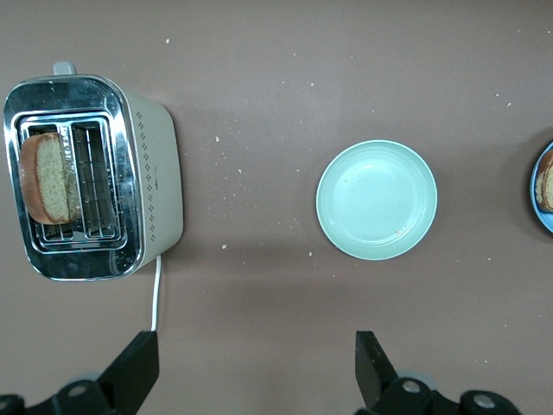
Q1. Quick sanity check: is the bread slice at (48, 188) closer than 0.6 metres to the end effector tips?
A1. Yes

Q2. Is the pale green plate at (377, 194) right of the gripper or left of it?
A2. right

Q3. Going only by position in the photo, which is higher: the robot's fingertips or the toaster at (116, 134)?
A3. The toaster at (116, 134)

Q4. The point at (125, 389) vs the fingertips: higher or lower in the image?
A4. Lower

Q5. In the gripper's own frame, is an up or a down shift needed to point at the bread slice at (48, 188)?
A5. up

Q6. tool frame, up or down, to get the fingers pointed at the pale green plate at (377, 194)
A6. up

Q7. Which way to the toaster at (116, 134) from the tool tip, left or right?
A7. left

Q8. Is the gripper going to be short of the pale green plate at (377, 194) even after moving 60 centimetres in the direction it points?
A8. No

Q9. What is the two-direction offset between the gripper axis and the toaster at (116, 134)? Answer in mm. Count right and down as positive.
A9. [-180, -131]

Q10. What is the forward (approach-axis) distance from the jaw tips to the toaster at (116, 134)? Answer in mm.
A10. 235

